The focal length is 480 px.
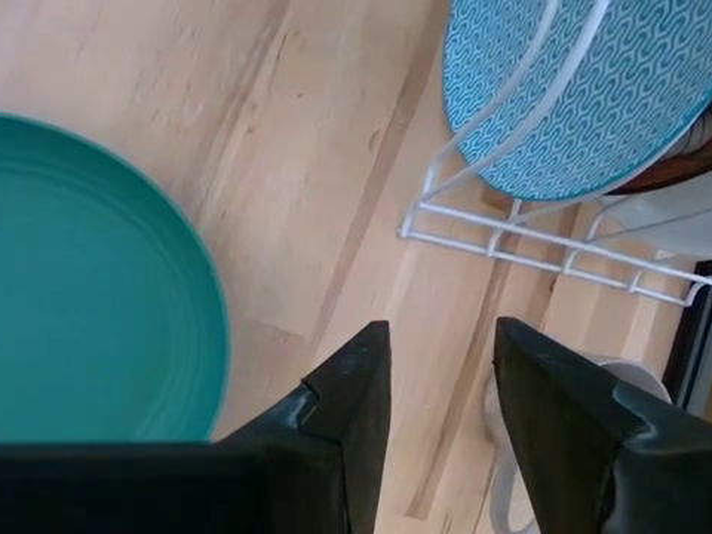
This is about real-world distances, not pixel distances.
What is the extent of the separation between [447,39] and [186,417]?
31.1 centimetres

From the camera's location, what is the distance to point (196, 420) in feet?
0.999

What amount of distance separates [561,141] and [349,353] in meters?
0.217

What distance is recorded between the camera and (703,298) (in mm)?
415

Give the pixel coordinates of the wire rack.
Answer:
[558,254]

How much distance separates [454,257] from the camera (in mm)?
363

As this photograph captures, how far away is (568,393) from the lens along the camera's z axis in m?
0.067

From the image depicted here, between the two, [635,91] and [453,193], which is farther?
[453,193]

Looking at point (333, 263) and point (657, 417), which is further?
point (333, 263)

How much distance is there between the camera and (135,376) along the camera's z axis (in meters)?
0.308

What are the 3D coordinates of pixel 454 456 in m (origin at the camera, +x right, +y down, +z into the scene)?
(0.077, 0.147, 0.366)

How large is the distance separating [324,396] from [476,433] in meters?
0.337

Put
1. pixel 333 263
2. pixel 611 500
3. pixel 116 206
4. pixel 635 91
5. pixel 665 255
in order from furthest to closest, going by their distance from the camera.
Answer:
pixel 665 255, pixel 333 263, pixel 116 206, pixel 635 91, pixel 611 500

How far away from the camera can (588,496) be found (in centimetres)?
6.2

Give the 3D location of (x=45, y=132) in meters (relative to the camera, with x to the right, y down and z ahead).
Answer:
(-0.172, -0.075, 0.276)

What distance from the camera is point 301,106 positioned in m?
0.333

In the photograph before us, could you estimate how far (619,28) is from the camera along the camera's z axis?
23.3 centimetres

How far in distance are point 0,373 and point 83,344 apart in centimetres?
4.5
